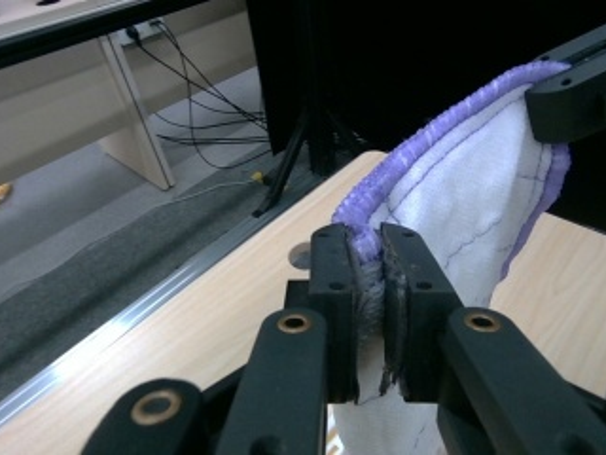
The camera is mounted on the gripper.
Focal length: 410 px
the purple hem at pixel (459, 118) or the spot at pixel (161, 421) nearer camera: the spot at pixel (161, 421)
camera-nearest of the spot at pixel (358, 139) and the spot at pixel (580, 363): the spot at pixel (580, 363)
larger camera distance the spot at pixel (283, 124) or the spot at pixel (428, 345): the spot at pixel (283, 124)
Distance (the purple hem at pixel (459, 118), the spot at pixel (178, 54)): 162.8 centimeters
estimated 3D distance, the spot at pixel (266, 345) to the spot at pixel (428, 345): 3.0 centimeters
